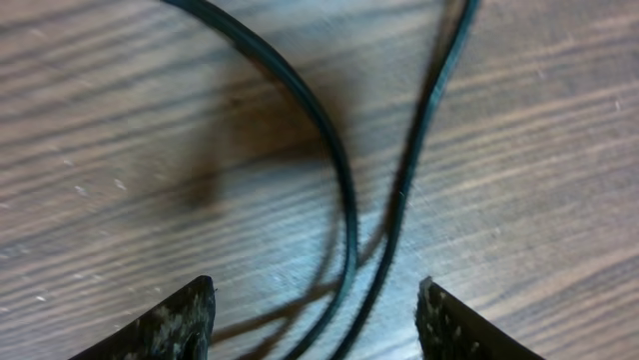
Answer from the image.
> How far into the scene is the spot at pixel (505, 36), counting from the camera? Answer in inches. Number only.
4.1
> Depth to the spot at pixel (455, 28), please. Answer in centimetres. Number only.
10.1
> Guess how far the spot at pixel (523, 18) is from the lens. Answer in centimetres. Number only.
10.2
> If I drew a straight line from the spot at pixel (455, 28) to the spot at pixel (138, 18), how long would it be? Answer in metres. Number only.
0.095
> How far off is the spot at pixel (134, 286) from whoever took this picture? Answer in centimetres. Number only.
12.1
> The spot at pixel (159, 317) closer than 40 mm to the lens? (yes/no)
no
